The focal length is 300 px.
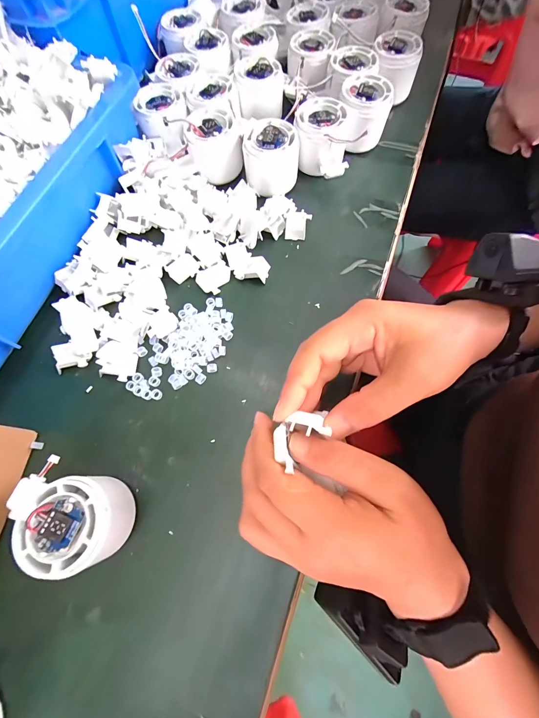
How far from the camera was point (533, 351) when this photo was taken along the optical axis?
271 mm

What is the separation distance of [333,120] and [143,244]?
235 millimetres

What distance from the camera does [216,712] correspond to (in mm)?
192

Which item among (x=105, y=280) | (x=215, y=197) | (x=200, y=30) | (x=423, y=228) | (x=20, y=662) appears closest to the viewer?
(x=20, y=662)

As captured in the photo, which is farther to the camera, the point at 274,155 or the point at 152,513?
the point at 274,155

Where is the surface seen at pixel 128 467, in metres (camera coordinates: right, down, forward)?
(-0.117, 0.091, 0.249)

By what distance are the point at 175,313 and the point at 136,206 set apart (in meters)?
0.126

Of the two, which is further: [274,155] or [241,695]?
[274,155]

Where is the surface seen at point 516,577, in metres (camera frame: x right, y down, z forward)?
(0.183, 0.162, 0.223)

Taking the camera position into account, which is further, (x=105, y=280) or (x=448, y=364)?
(x=105, y=280)

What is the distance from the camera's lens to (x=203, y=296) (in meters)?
0.298

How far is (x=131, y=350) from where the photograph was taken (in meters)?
0.277

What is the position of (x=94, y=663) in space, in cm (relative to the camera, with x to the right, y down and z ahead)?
(-12.0, 20.9, 20.4)

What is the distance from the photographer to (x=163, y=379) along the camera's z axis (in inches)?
10.64

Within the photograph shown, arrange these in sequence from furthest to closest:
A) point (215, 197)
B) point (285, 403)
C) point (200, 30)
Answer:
point (200, 30)
point (215, 197)
point (285, 403)

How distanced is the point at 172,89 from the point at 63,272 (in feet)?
0.790

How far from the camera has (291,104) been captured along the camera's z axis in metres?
0.367

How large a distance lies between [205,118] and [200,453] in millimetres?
340

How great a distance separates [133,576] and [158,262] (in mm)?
272

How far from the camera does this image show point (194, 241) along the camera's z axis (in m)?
0.314

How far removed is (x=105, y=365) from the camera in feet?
0.875

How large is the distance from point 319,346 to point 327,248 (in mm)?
184

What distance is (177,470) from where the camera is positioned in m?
0.246
